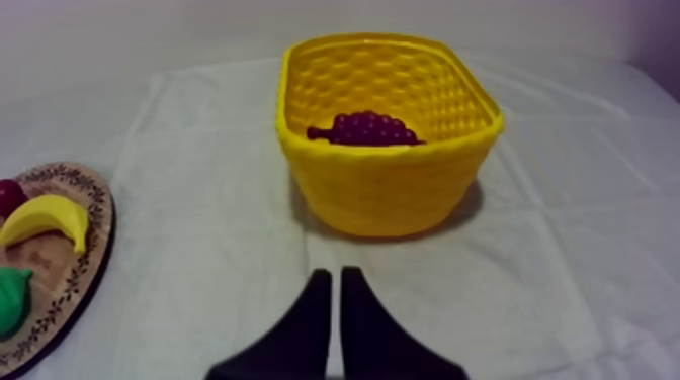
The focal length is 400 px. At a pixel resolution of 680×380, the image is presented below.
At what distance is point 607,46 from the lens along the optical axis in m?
0.649

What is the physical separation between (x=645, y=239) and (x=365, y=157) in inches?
12.35

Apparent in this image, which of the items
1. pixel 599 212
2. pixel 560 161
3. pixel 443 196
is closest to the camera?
pixel 443 196

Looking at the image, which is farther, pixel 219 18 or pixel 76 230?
pixel 219 18

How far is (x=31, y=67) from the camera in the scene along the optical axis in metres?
0.542

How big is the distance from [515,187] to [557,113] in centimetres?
19.2

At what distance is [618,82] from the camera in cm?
58.6

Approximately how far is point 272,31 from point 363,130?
320mm

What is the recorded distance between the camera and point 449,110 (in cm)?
38.8

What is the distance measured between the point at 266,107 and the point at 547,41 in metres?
0.530

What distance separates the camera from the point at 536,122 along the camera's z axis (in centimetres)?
47.7

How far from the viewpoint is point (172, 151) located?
1.467 feet

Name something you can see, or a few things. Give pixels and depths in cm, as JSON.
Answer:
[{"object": "yellow basket", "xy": [391, 192], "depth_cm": 28.8}, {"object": "round wooden board", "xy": [71, 277], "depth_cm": 29.5}, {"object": "banana", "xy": [47, 218], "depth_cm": 31.9}]

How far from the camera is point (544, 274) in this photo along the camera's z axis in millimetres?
306

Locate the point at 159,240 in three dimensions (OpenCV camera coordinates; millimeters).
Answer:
(-184, 47, 345)

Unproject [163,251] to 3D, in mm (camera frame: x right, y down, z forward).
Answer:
(-175, 56, 334)

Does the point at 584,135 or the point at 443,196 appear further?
the point at 584,135

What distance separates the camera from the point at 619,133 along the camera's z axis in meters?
0.461
